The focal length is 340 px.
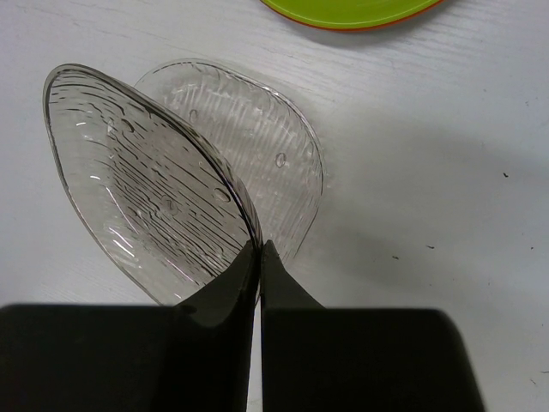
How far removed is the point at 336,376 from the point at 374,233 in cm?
19.4

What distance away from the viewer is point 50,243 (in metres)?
0.314

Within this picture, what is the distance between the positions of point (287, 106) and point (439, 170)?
3.78 inches

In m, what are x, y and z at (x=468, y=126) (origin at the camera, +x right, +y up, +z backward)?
(0.104, 0.045, -0.178)

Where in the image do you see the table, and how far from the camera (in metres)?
(412, 172), 0.195 metres

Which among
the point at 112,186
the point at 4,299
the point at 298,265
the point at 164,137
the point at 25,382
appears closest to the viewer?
the point at 25,382

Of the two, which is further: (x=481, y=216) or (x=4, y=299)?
(x=4, y=299)

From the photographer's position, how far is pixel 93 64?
234 mm

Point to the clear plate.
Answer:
(146,180)

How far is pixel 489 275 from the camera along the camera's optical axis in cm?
20.2

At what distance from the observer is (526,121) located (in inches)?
6.68

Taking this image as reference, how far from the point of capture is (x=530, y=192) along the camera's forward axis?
0.180 m

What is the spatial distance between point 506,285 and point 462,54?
13.6cm

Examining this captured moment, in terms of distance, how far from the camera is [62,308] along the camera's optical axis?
0.033 metres

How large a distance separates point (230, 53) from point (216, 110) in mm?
35

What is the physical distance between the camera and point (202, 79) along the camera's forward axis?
0.214 metres

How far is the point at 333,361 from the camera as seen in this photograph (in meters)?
0.030

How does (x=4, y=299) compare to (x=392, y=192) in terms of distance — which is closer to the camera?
(x=392, y=192)

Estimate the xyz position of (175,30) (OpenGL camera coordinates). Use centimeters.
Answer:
(-6.2, 11.3, -20.8)
